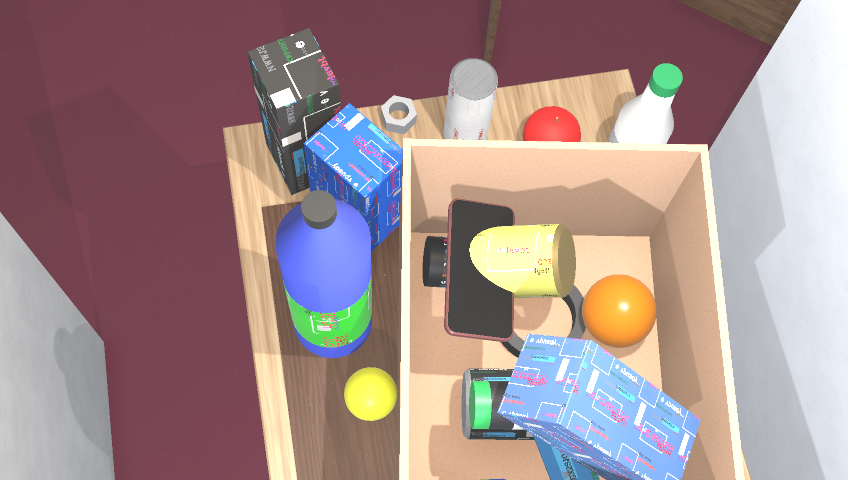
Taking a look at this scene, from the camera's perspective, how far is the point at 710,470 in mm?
1009

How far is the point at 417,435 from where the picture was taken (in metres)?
1.159

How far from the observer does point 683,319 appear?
1.109 meters

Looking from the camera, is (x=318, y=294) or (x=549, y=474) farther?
(x=549, y=474)

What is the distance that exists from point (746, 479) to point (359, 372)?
17.01 inches

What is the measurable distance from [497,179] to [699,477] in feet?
1.172

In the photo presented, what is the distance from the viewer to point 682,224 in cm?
111.9

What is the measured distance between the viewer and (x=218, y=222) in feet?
6.710

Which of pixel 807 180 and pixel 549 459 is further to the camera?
pixel 807 180

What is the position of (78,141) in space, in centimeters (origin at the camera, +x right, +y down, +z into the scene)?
(-67.3, -19.2, 209.9)

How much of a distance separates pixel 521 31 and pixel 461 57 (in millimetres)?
142

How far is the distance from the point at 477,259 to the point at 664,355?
0.256 m

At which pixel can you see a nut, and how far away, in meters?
[402, 106], 1.306 meters

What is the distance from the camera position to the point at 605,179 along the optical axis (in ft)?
3.666

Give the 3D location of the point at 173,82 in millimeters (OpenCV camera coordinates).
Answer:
(-502, -315, 2158)

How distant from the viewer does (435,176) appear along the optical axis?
111.2 cm

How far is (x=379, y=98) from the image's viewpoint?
7.092 ft

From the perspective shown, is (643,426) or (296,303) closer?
(643,426)
